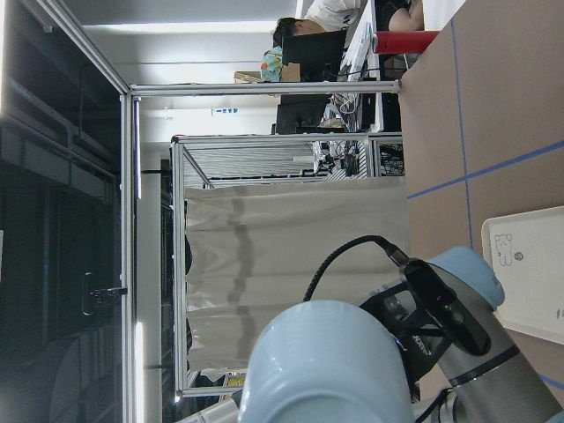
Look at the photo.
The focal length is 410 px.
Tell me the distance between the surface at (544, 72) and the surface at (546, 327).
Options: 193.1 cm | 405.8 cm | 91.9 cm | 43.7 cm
43.7 cm
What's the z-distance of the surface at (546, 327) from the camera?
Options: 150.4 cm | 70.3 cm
70.3 cm
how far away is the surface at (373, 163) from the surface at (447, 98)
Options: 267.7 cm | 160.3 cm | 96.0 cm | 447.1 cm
96.0 cm
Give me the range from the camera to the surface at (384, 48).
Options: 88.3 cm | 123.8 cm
123.8 cm
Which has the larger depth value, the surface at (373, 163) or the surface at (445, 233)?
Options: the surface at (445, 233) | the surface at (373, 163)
the surface at (373, 163)
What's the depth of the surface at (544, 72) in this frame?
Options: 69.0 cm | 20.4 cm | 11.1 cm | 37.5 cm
69.0 cm
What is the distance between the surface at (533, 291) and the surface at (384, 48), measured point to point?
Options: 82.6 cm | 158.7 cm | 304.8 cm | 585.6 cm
82.6 cm
